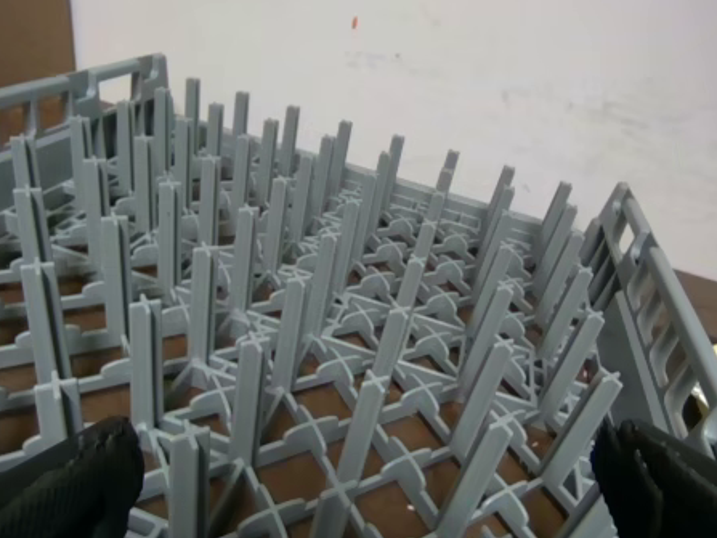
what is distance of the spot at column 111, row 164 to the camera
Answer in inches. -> 19.1 inches
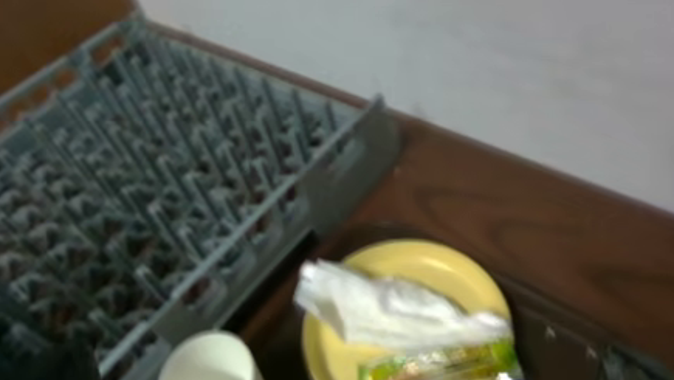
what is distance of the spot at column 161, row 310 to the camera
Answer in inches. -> 16.4 inches
